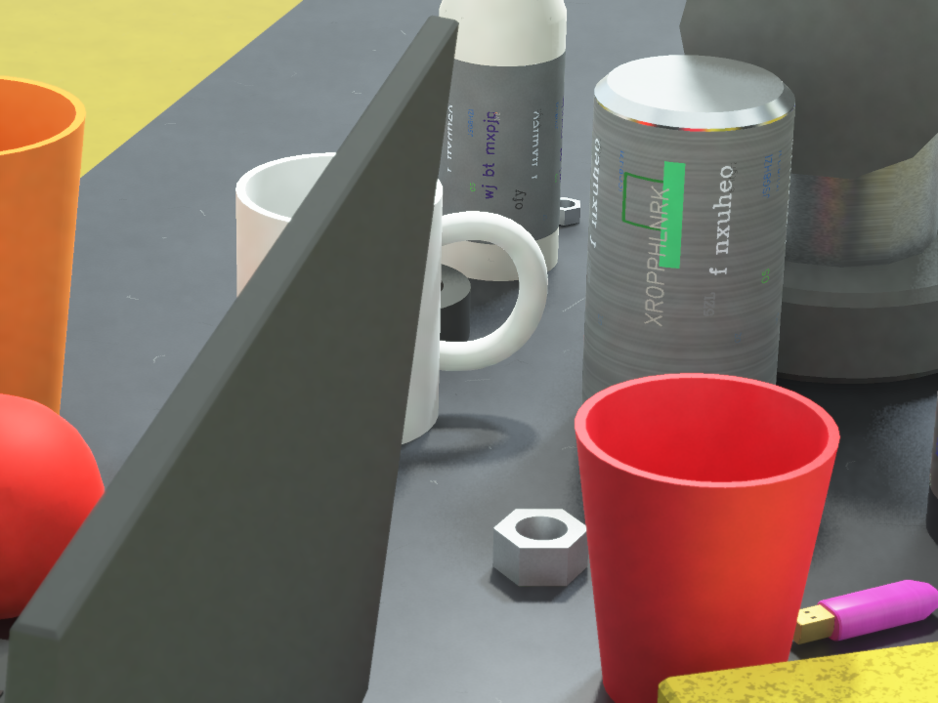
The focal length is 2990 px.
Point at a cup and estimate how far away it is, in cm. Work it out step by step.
Position in the image: (699, 540)
Edge pixels: (701, 374), (733, 668)
Size in pixels = sqrt((733 - 701)**2 + (668 - 374)**2) = 296 px
Real size ~ 8.8 cm
Distance = focal length * real size / size in pixels = 2990 * 8.8 / 296 = 88.9 cm
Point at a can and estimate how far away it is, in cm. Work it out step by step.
Position in the image: (686, 221)
Edge pixels: (588, 228), (785, 236)
Size in pixels = sqrt((785 - 588)**2 + (236 - 228)**2) = 197 px
Real size ~ 6.5 cm
Distance = focal length * real size / size in pixels = 2990 * 6.5 / 197 = 98.7 cm
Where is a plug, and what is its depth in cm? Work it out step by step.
Position in the image: (867, 611)
Edge pixels: (859, 592), (869, 633)
Size in pixels = sqrt((869 - 859)**2 + (633 - 592)**2) = 42 px
Real size ~ 1.3 cm
Distance = focal length * real size / size in pixels = 2990 * 1.3 / 42 = 92.5 cm
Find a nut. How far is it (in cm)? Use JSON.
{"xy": [540, 548], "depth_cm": 91.3}
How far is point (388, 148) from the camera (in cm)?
68.8
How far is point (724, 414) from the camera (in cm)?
86.7
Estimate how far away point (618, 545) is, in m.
0.824
